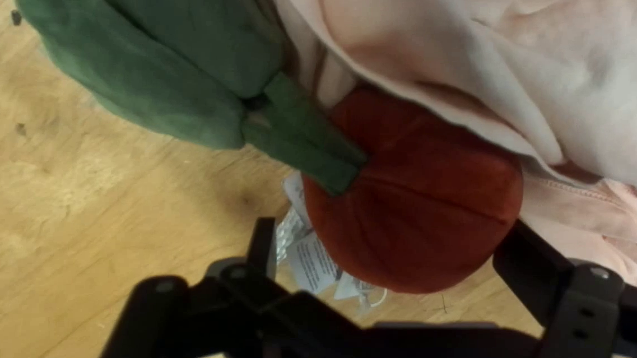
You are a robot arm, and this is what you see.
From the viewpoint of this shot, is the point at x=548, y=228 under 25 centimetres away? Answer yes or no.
Yes

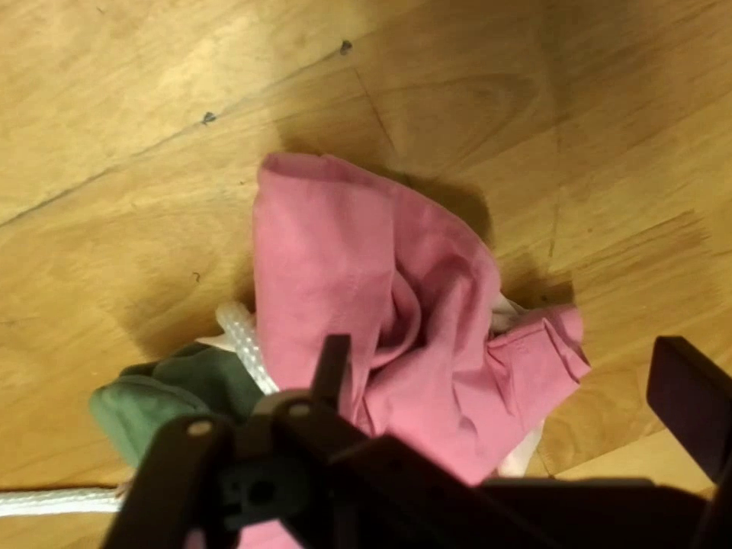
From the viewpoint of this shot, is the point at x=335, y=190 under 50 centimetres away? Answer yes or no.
Yes

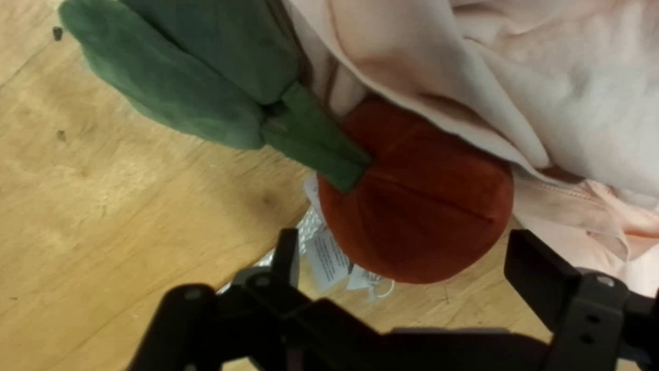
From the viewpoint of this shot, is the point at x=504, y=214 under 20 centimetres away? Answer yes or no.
Yes

